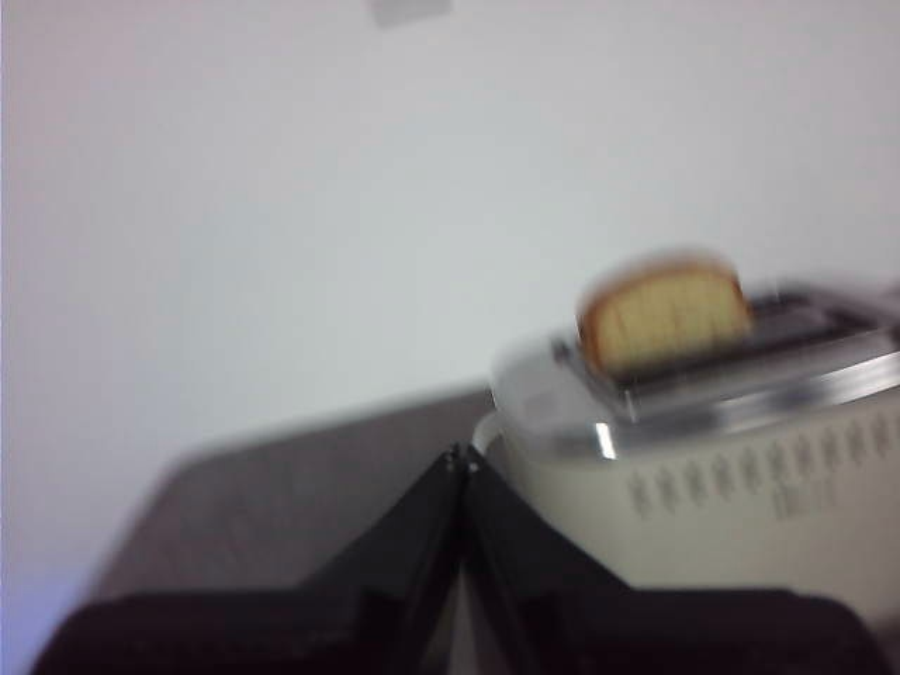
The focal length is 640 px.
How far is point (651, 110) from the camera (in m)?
0.748
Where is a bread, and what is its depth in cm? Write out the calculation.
Position in the image: (672, 308)
Edge pixels: (580, 332), (741, 289)
Size in the image = √((741 - 580)² + (332 - 289)²) = 167 px
Real size ≈ 9.7 cm
Distance from the camera = focal length × real size / size in the image = 640 × 9.7 / 167 = 37.2 cm
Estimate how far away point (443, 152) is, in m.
0.742
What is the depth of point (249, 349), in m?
0.782
